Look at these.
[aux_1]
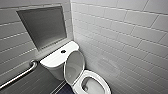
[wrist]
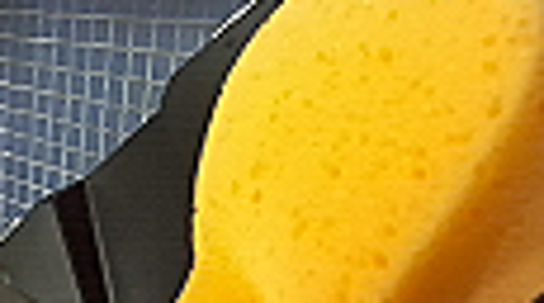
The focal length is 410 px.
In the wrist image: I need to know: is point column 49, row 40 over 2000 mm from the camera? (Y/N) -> N
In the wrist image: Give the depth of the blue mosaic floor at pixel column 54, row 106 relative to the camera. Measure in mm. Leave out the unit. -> 853
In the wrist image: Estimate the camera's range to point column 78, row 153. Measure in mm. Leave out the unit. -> 823
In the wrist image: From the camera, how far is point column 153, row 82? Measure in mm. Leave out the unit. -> 715
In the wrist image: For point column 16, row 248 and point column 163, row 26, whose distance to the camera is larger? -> point column 163, row 26
